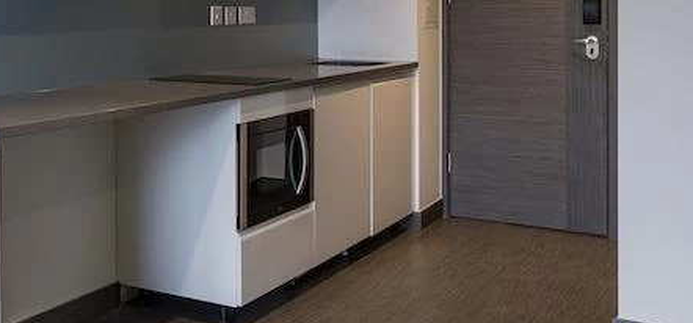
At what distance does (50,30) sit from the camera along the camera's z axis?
10.4ft

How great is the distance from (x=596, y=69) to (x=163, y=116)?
2.52m

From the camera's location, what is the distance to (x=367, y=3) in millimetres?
5053

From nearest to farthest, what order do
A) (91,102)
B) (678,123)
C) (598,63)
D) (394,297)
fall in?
(91,102), (678,123), (394,297), (598,63)

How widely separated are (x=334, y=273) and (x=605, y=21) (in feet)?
6.46

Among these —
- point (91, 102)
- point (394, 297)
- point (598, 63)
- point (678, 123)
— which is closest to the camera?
point (91, 102)

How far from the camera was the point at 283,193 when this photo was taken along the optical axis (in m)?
3.74

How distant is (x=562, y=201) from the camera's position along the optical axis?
5275mm

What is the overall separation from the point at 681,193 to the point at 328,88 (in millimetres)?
1431

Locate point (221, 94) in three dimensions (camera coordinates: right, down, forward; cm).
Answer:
(-42, -22, 320)

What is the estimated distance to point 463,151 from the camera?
5.47m

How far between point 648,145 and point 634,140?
5cm

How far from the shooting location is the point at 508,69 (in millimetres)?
5281

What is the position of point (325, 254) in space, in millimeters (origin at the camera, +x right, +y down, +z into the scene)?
(-95, 392, 4109)

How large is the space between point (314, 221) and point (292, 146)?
37 centimetres

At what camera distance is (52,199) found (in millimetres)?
3282

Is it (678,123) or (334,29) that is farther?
(334,29)

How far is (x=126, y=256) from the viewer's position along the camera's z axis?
143 inches

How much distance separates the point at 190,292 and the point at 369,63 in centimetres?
183

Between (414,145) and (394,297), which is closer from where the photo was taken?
(394,297)

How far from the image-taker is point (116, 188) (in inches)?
143

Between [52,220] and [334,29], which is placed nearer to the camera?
[52,220]

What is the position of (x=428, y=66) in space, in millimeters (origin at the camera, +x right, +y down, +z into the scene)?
(429, -506, 5187)
